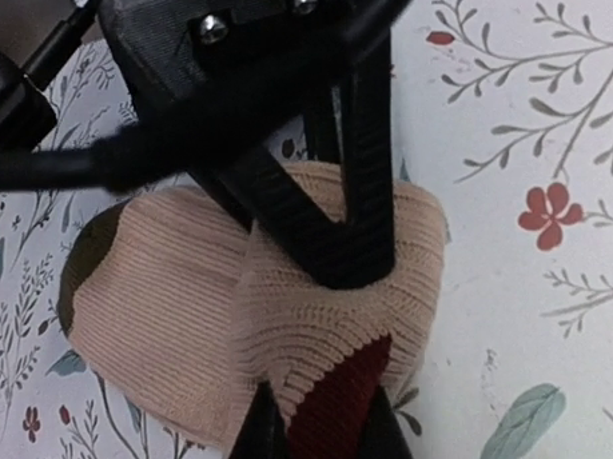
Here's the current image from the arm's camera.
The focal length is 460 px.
depth from camera for the floral cloth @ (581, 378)
a. 37.6 centimetres b. 18.4 centimetres c. 9.0 centimetres
Answer:
c. 9.0 centimetres
Relative to where the hand is now, is the floral cloth left or right?
a. right b. left
Answer:
a. right
Along the gripper frame's vertical axis, how far is the floral cloth from where the gripper points in centimetres?
Answer:
up by 0.4 centimetres
